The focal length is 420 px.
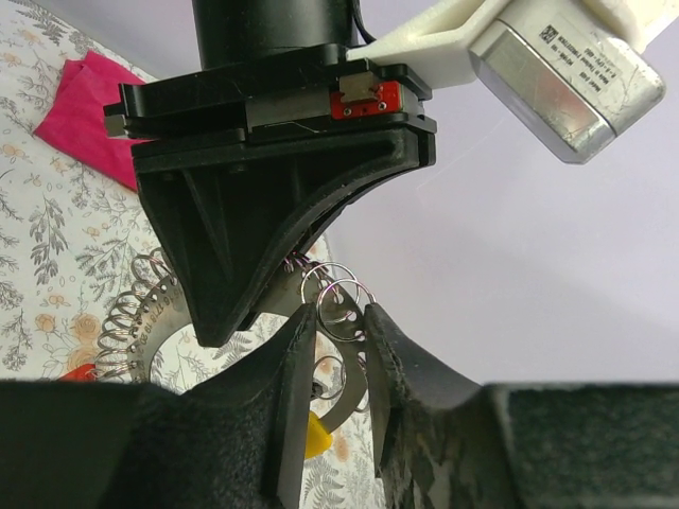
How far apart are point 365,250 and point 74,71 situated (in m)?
0.61

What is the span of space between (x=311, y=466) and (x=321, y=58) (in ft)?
2.05

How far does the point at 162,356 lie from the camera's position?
1.614 ft

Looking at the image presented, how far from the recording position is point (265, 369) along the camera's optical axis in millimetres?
85

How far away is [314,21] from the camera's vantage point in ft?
0.41

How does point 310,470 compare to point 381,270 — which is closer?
point 310,470

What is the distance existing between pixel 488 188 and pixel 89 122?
664 millimetres

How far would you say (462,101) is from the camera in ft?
2.86

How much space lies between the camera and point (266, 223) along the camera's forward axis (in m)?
0.15

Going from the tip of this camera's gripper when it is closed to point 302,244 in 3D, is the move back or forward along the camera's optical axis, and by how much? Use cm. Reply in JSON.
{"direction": "forward", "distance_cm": 2.1}

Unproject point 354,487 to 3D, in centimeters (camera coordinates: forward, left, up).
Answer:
(67.5, -1.9, -37.3)

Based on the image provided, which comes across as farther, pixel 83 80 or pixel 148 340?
pixel 83 80

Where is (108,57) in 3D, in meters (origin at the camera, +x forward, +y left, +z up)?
(0.627, 0.358, 0.308)

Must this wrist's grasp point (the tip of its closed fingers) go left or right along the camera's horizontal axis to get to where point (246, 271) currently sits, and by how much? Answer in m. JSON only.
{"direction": "left", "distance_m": 0.036}

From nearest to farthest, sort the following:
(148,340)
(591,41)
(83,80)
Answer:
(591,41) → (148,340) → (83,80)

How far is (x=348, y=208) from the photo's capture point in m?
0.98

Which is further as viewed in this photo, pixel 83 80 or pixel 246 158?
pixel 83 80

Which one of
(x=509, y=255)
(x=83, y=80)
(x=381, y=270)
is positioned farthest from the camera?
(x=381, y=270)

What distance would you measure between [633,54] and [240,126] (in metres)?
0.11

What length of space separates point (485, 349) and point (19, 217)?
0.70 metres

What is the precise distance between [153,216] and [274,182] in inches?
1.99

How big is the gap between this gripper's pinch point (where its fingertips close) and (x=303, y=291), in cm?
2.0

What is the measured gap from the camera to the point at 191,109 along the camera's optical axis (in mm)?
126

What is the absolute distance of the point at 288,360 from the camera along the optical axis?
3.60 inches

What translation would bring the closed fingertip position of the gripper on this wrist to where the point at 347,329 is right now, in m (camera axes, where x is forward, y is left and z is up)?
(0.007, -0.002, -0.008)

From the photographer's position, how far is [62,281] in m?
0.43

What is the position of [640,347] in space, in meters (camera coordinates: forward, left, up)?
(0.615, -0.445, -0.132)
